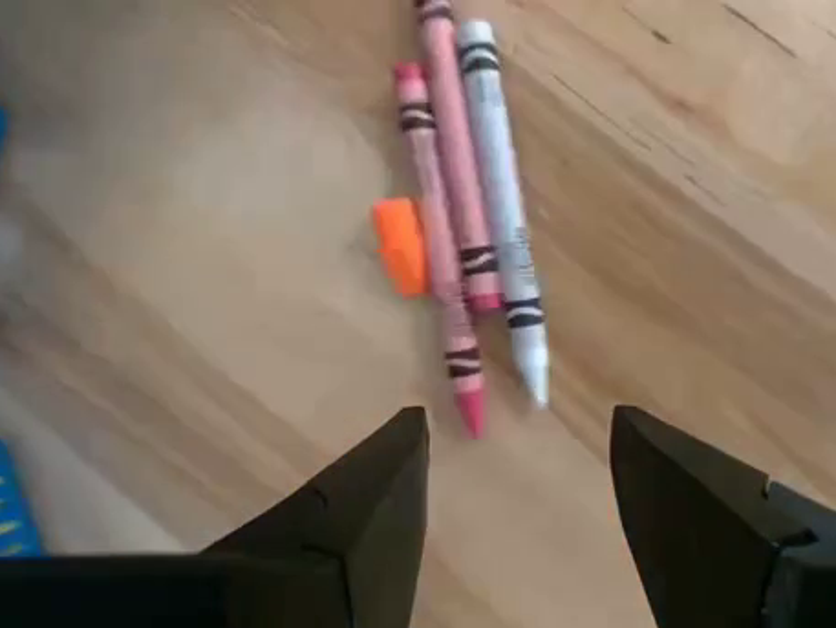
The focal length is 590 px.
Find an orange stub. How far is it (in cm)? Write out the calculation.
Pixel: (394, 213)
Endpoints: (392, 200), (411, 295)
Apparent span = √((411 − 392)² + (295 − 200)²) = 97 px
True span ≈ 2.5 cm
Depth = focal length × true span / apparent span = 590 × 2.5 / 97 = 15.2 cm
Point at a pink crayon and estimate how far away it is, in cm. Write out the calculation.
Pixel: (418, 125)
Endpoints: (405, 64), (477, 434)
Apparent span = √((477 − 405)² + (434 − 64)²) = 377 px
True span ≈ 9.4 cm
Depth = focal length × true span / apparent span = 590 × 9.4 / 377 = 14.7 cm
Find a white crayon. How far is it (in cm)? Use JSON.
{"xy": [474, 33], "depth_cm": 14.2}
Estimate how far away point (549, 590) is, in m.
0.158
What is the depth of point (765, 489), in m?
0.072
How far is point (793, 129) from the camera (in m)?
0.135
